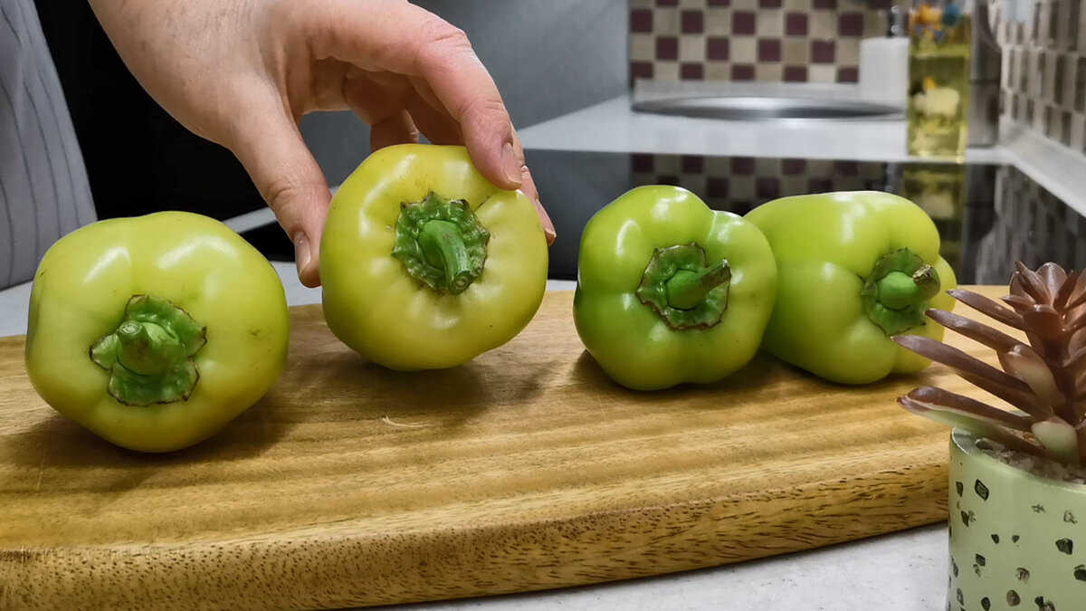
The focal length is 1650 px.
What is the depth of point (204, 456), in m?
0.480
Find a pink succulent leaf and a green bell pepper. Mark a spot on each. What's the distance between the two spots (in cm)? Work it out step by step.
Pink succulent leaf: pixel (971, 425), depth ≈ 36.6 cm
Green bell pepper: pixel (156, 328), depth ≈ 46.1 cm
Offset in the image plane ≈ 20.4 cm
Depth offset = 46.1 - 36.6 = 9.5 cm
Total distance = sqrt(offset in the image plane^2 + depth offset^2) = sqrt(20.4^2 + 9.5^2) = 22.5 cm
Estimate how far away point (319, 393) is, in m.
0.531
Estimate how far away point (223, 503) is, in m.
0.445
